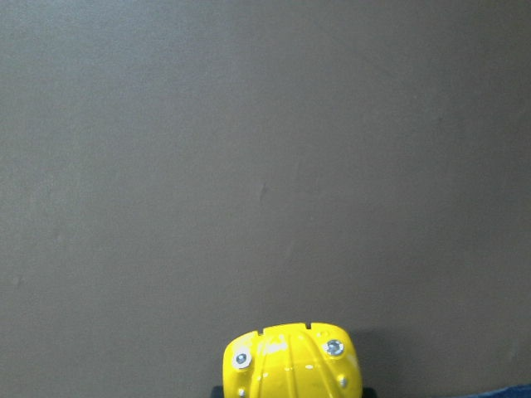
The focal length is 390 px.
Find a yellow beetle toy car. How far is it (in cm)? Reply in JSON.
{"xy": [292, 360], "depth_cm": 12.8}
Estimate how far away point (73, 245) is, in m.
0.19
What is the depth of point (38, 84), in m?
0.20
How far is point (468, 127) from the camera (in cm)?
18.4
